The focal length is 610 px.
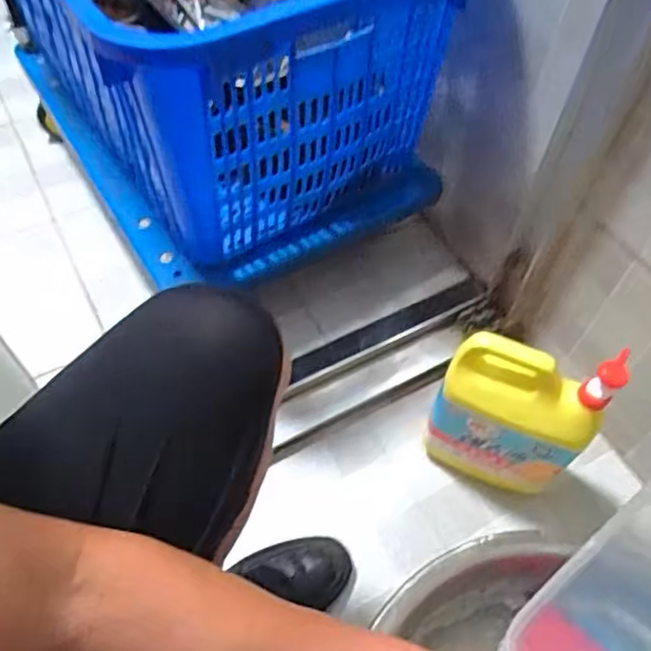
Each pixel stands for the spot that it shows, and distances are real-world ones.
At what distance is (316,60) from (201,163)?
166 mm

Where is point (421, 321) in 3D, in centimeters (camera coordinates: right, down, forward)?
(14.6, -0.5, 92.6)

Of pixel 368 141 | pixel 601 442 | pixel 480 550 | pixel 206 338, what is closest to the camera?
pixel 206 338

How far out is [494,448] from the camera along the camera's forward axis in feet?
2.488

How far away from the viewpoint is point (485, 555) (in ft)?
2.191

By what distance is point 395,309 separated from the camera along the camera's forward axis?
0.993 meters

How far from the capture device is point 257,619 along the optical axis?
405 millimetres

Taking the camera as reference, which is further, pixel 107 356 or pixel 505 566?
pixel 505 566

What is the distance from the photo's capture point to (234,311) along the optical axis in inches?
16.85

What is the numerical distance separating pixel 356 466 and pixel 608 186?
48.1 centimetres

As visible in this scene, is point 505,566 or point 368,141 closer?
point 505,566

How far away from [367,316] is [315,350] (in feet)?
0.350

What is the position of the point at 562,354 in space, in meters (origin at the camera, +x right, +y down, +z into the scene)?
(0.340, 0.042, 0.875)

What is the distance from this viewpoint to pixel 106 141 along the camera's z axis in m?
0.886

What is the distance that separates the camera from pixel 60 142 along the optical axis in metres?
1.127

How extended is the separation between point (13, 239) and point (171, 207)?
45.6 cm

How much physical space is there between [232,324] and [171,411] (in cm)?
7.9

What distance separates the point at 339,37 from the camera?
614 mm

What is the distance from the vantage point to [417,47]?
0.711 m

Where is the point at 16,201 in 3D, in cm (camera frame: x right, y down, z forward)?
(-54.0, -21.7, 106.5)

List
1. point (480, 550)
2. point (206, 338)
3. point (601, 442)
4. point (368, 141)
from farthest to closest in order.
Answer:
point (601, 442) > point (368, 141) > point (480, 550) > point (206, 338)

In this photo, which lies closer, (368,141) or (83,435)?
(83,435)

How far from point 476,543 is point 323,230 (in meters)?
0.441
